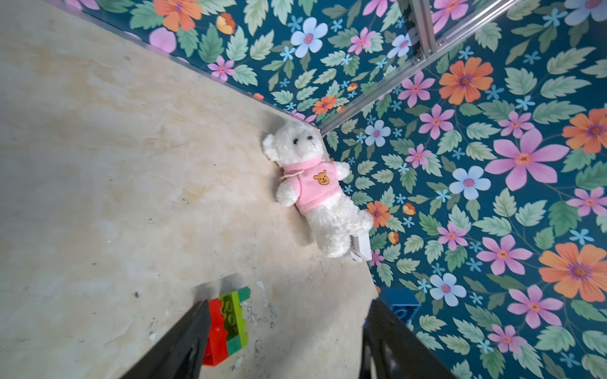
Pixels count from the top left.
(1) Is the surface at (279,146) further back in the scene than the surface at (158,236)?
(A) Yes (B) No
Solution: A
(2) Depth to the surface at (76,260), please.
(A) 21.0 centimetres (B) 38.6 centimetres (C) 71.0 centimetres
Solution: A
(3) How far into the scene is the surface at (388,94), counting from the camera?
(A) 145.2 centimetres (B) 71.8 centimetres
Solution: B
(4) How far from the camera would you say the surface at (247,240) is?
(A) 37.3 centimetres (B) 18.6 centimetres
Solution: A
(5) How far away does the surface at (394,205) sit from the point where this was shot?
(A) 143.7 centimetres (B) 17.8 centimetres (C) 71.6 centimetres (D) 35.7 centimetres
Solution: C
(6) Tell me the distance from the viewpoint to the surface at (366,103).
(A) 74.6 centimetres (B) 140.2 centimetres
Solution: A
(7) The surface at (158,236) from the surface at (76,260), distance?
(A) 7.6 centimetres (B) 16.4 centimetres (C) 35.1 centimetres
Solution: A
